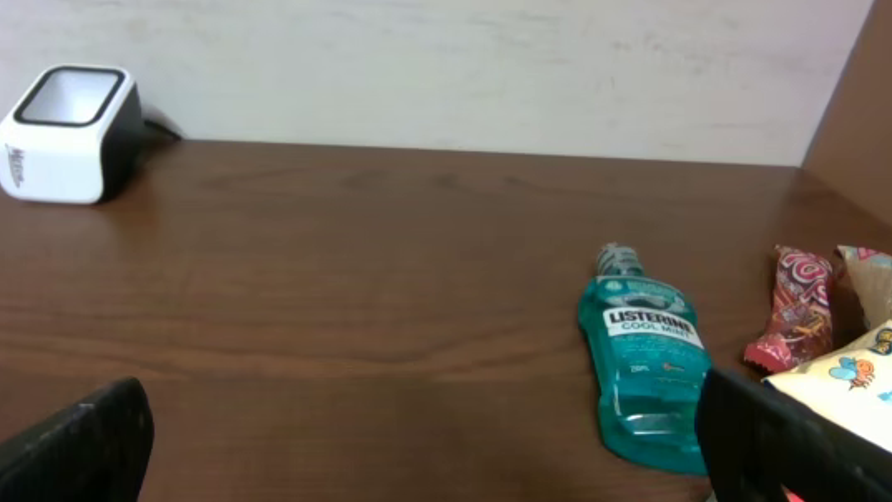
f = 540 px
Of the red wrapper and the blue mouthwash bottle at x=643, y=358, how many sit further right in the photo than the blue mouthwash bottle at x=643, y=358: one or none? one
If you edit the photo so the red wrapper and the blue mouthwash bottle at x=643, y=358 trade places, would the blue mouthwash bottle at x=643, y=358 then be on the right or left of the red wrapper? right
